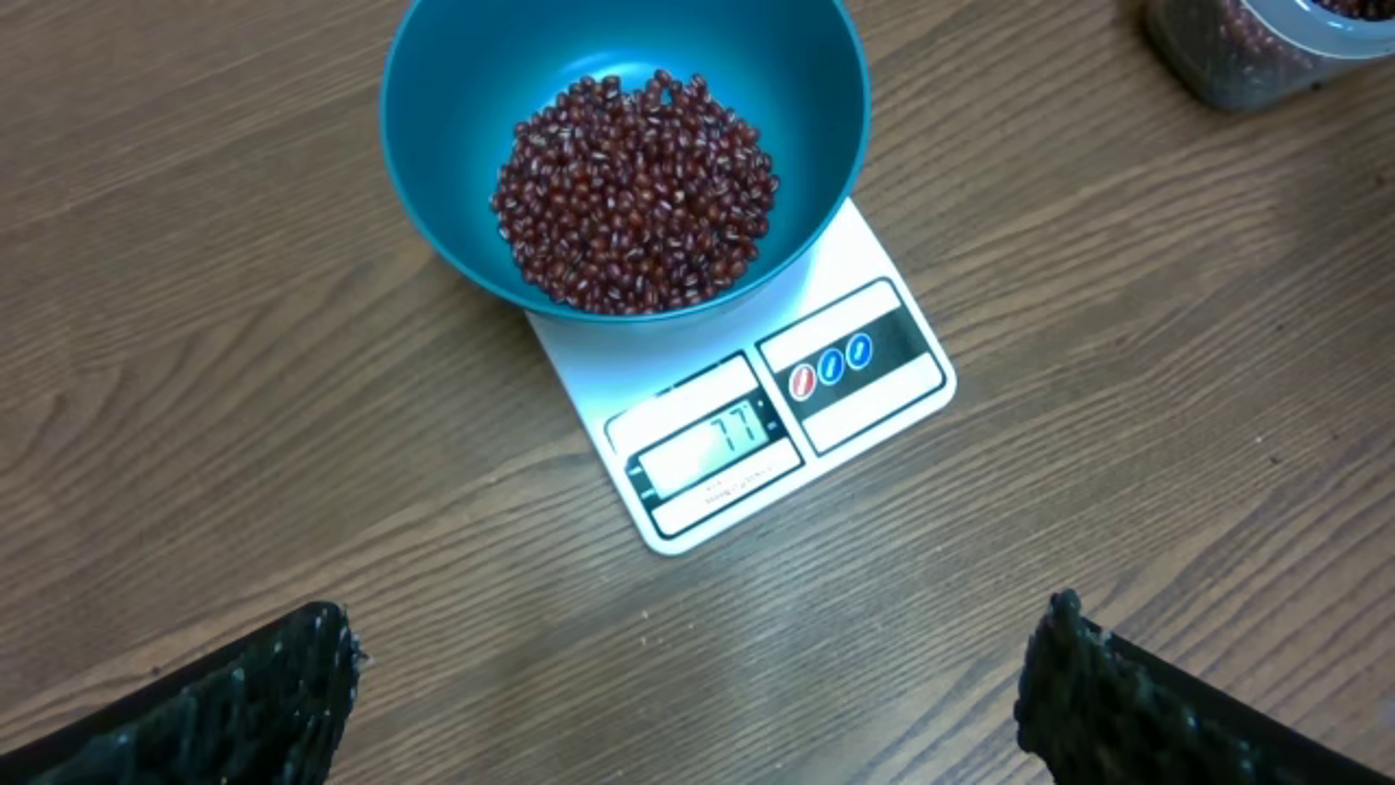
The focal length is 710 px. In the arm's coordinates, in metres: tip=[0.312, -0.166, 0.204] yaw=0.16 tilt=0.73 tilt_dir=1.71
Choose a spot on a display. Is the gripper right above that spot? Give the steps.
Display: at (724, 437)
Where the gripper would land: (687, 611)
Offset right in the image ≈ 0.015 m
Offset up in the image ≈ 0.072 m
Image right, in the arm's axes = (cos(yaw), sin(yaw)) = (cos(0.16), sin(0.16)) = (0.987, 0.159)
Image up, in the arm's axes = (-sin(yaw), cos(yaw)) = (-0.159, 0.987)
Move = offset right · image right + offset up · image up = 0.015 · (0.987, 0.159) + 0.072 · (-0.159, 0.987) = (0.003, 0.073) m
Goal = tip + move = (0.312, -0.166) + (0.003, 0.073) = (0.315, -0.093) m
Distance to move = √(0.003² + 0.073²) = 0.073 m
Lined up (within 0.02 m)? 0.073 ≥ 0.02, so no
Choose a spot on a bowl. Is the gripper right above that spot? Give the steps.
Bowl: at (487, 57)
Where the gripper would land: (687, 611)
Offset right in the image ≈ -0.083 m
Offset up in the image ≈ 0.213 m
Image right, in the arm's axes = (cos(yaw), sin(yaw)) = (cos(0.16), sin(0.16)) = (0.987, 0.159)
Image up, in the arm's axes = (-sin(yaw), cos(yaw)) = (-0.159, 0.987)
Move = offset right · image right + offset up · image up = -0.083 · (0.987, 0.159) + 0.213 · (-0.159, 0.987) = (-0.116, 0.197) m
Goal = tip + move = (0.312, -0.166) + (-0.116, 0.197) = (0.196, 0.031) m
Distance to move = √((-0.116)² + 0.197²) = 0.229 m
Lined up (within 0.02 m)? 0.229 ≥ 0.02, so no
